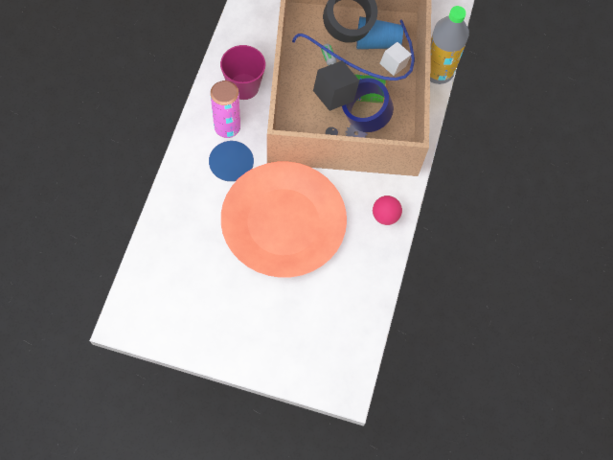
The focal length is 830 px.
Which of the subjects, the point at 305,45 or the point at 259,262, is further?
the point at 305,45

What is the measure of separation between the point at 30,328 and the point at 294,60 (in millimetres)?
1142

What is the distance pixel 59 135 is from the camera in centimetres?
254.6

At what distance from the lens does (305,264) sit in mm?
1535

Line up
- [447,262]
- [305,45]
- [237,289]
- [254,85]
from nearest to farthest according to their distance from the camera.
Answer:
[237,289]
[254,85]
[305,45]
[447,262]

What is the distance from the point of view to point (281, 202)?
1.594 meters

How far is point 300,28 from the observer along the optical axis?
175.2 cm

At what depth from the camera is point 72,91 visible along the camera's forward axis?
2.607 meters

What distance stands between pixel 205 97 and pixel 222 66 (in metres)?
0.087

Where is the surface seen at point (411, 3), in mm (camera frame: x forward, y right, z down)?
(1751, 222, -480)

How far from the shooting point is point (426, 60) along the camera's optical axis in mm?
1596

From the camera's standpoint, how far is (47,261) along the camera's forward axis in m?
2.389

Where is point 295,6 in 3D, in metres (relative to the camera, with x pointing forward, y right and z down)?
(1.773, -0.024, -0.480)

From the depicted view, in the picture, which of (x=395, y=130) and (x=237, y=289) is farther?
(x=395, y=130)

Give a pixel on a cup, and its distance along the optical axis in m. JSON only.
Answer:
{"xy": [243, 69], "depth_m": 1.690}

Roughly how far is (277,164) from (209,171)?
13.5cm

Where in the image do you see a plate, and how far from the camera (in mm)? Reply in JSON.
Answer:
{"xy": [283, 219], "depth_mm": 1581}

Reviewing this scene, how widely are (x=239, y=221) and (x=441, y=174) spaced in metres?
1.135

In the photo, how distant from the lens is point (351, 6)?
1.775 m
